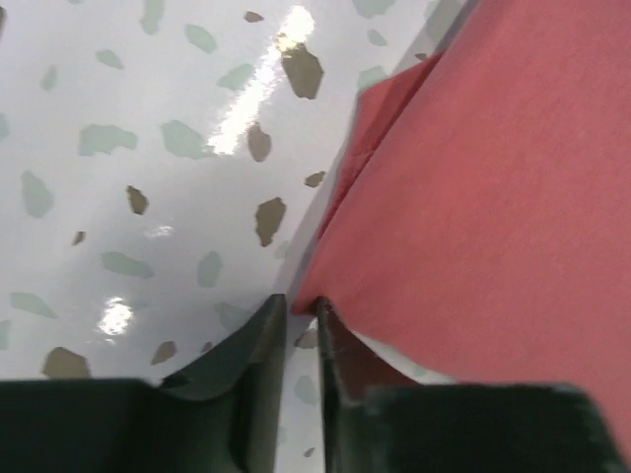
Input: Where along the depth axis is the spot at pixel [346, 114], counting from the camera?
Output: approx. 15.0 centimetres
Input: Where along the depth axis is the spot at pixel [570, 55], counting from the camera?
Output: approx. 15.9 centimetres
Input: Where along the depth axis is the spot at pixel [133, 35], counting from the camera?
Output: approx. 12.8 centimetres
